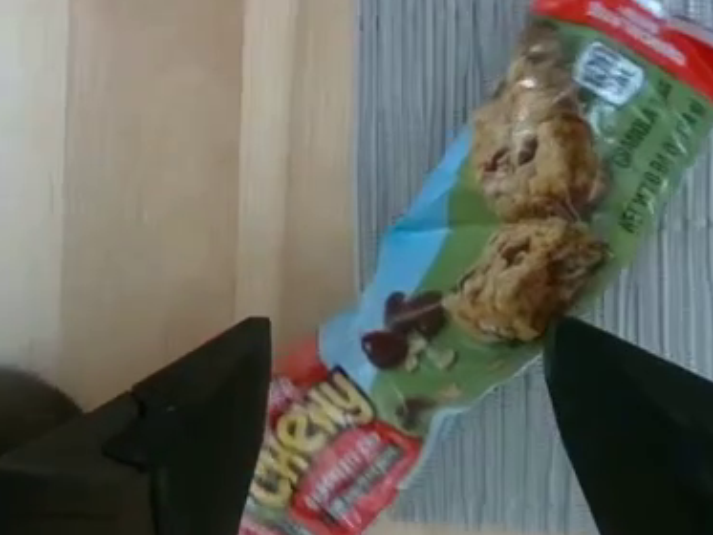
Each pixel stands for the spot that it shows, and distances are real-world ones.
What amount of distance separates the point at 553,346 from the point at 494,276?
16 mm

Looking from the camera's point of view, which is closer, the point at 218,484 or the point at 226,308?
the point at 218,484

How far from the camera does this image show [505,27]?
117mm

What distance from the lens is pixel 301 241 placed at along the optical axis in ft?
0.417

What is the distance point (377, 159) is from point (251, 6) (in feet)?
0.141

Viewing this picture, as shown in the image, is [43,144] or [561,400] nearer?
[561,400]

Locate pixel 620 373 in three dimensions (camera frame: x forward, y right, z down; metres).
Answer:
(0.084, 0.035, 0.014)

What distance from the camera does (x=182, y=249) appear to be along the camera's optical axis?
0.435ft

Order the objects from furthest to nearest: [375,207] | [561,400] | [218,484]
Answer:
1. [375,207]
2. [561,400]
3. [218,484]

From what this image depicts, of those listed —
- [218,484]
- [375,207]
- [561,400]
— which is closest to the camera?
[218,484]

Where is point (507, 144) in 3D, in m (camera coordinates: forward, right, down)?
(0.103, 0.025, -0.021)

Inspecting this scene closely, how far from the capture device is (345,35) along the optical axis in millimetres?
124

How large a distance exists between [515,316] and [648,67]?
46 mm

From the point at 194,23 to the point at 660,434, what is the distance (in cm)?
11.6

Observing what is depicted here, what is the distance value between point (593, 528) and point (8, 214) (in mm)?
141

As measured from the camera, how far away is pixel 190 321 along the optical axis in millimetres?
132

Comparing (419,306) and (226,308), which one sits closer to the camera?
(419,306)

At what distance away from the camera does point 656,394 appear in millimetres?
77

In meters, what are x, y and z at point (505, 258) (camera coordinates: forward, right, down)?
(0.104, 0.025, -0.002)

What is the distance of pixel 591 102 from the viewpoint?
10.0cm

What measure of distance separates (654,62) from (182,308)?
0.331 feet

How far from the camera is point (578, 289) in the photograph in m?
0.104

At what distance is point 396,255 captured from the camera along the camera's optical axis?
0.110 meters
